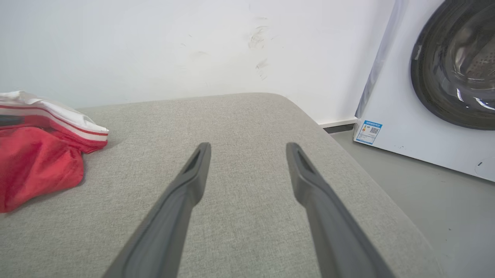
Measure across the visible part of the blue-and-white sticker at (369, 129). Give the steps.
True span ~ 10.0 cm
Opposite edges: (364, 142), (373, 122)
Span in pixels = sqrt((373 - 364)**2 + (142 - 122)**2) = 22 px
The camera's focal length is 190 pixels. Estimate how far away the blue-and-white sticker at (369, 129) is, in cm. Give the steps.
Depth = focal length * true span / span in pixels = 190 * 10.0 / 22 = 86.4 cm
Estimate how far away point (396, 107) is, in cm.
73.6
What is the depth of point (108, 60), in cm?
56.3
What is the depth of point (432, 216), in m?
0.587
